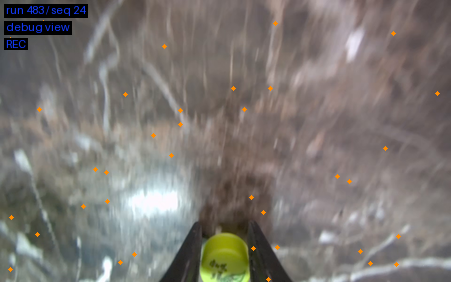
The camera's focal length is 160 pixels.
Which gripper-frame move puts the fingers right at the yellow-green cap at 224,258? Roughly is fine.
Left 0 mm, down 1 mm and back 14 mm.
